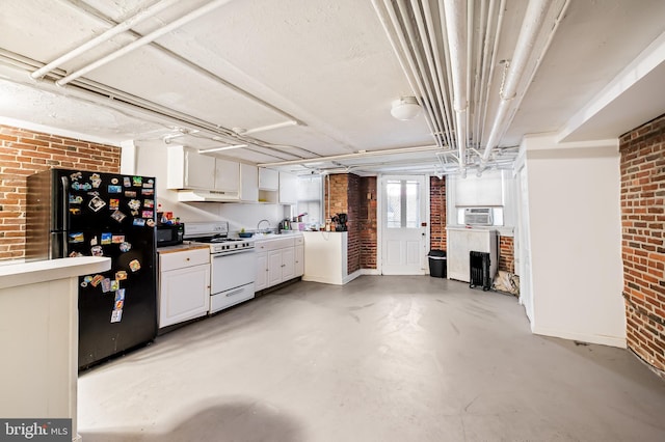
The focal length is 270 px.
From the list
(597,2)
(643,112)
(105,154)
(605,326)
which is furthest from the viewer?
(105,154)

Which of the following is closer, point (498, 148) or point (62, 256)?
point (62, 256)

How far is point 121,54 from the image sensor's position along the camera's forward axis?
160cm

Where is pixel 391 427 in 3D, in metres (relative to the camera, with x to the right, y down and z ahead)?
(0.38, 1.33, 1.75)

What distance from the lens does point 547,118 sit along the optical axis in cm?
272

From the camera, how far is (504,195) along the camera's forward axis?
525 cm

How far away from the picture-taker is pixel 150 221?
2.91 metres

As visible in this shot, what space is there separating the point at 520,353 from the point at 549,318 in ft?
2.44

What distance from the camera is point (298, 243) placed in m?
5.48

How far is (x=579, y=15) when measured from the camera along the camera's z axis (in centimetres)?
134

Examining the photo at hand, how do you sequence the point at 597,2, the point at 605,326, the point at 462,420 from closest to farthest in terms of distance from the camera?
1. the point at 597,2
2. the point at 462,420
3. the point at 605,326

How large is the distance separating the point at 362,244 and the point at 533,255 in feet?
11.5

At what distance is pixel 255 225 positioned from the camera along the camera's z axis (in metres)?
5.40

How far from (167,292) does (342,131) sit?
2741 millimetres

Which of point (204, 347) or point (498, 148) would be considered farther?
point (498, 148)

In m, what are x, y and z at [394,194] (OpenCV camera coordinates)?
(1.39, -0.59, 6.12)

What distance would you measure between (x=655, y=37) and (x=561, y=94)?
2.32ft

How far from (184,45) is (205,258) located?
2.55m

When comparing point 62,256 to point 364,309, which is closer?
point 62,256

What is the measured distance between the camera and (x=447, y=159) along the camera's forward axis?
4543 mm

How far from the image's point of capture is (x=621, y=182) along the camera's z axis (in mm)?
2797

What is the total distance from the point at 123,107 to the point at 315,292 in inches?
143

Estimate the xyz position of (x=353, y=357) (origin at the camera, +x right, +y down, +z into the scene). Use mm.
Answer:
(204, 1309, 2615)
